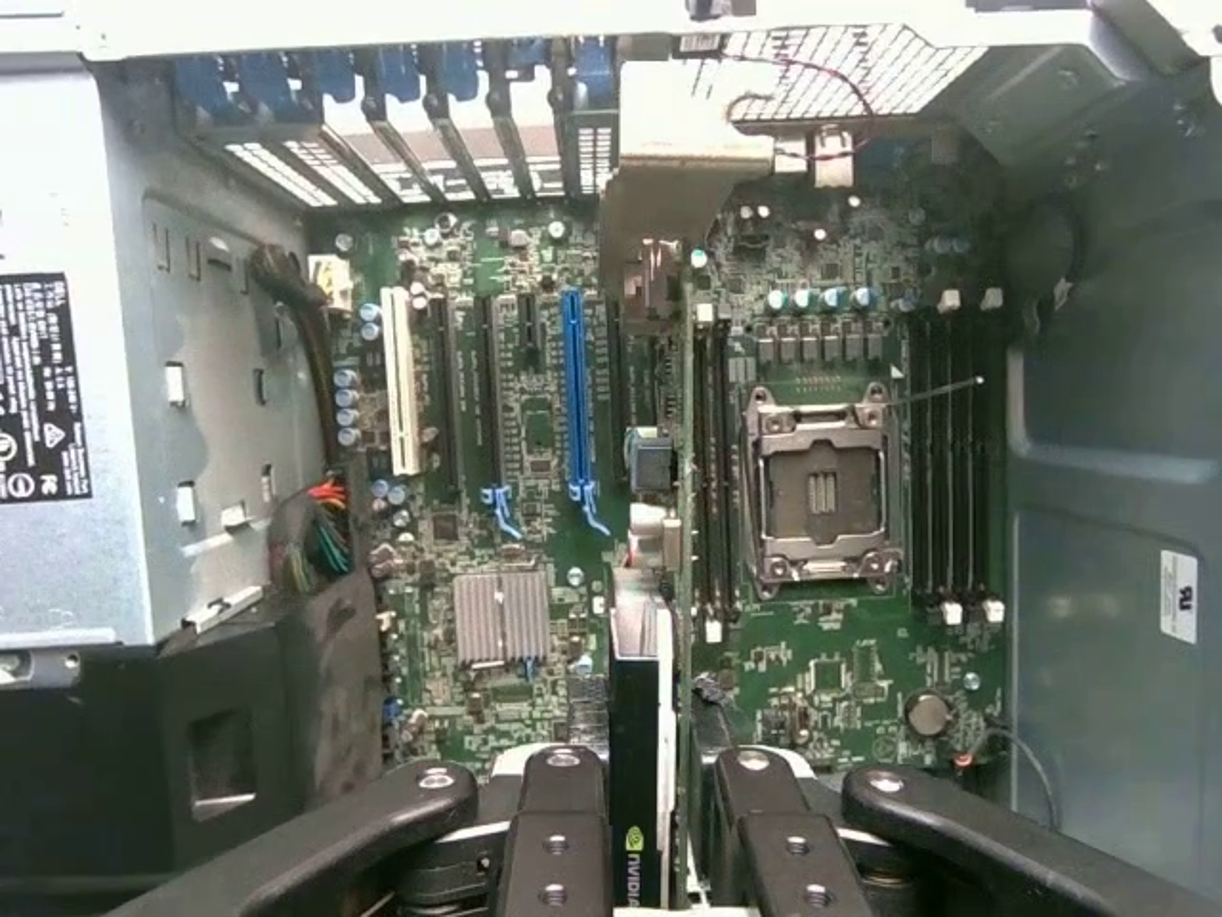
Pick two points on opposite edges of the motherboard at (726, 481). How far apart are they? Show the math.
Real span ~ 30.7 cm
Opposite edges: (371, 525), (1000, 448)
Span in the image = sqrt((1000 - 371)**2 + (525 - 448)**2) = 634 px
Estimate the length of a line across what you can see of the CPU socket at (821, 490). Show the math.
Real span ~ 8.4 cm
Opposite edges: (819, 405), (825, 579)
Span in the image = sqrt((825 - 819)**2 + (579 - 405)**2) = 174 px
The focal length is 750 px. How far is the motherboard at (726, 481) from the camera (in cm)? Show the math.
Distance from the camera = focal length * real span / span in the image = 750 * 30.7 / 634 = 36.3 cm
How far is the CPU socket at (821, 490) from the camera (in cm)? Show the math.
Distance from the camera = focal length * real span / span in the image = 750 * 8.4 / 174 = 36.2 cm
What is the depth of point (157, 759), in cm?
21.9
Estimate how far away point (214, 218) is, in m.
0.268
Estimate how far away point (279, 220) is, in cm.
32.2
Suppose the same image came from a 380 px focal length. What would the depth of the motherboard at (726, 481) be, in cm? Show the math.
Distance from the camera = focal length * real span / span in the image = 380 * 30.7 / 634 = 18.4 cm
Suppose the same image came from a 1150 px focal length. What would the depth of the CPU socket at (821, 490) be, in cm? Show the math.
Distance from the camera = focal length * real span / span in the image = 1150 * 8.4 / 174 = 55.5 cm
